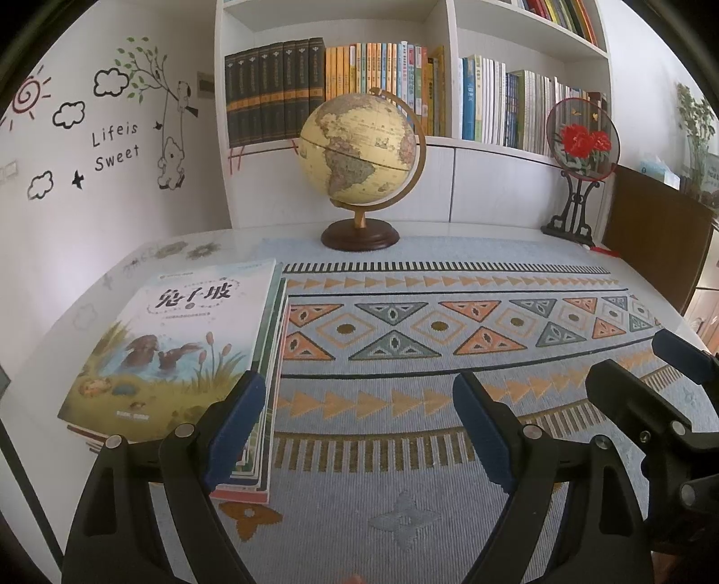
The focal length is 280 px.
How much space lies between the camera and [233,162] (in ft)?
1.658

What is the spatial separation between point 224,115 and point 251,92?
80 millimetres

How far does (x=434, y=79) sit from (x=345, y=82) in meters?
0.195

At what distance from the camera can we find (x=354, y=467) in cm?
16.5

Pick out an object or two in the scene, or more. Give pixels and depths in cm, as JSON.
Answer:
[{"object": "black stand", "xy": [577, 206], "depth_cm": 48.9}, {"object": "patterned woven mat", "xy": [405, 342], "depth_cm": 27.1}, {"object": "globe", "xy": [360, 144], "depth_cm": 33.2}]

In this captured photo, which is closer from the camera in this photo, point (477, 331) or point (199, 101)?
point (477, 331)

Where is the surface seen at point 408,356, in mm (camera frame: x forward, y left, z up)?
(253, -48, -54)

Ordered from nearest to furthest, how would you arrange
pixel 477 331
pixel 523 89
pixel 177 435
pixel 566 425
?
pixel 177 435 → pixel 566 425 → pixel 477 331 → pixel 523 89

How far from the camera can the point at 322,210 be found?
576 millimetres

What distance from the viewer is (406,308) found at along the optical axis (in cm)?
31.6

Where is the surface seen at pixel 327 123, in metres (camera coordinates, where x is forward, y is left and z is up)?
(0.329, 0.041, 0.247)

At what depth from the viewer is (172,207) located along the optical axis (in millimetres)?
1696

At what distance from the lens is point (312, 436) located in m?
0.186

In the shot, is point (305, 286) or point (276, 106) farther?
point (276, 106)

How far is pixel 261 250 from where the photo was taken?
46.6 centimetres

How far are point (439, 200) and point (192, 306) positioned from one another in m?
0.530

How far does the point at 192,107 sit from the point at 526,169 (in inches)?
99.39

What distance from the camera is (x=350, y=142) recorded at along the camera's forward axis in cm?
33.1
